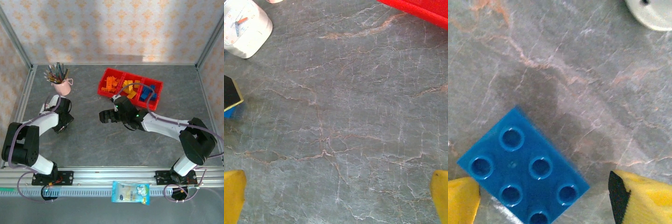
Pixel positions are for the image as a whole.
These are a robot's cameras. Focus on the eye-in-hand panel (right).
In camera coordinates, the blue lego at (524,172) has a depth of 73mm.
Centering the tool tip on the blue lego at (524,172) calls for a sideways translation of 9mm to the left.
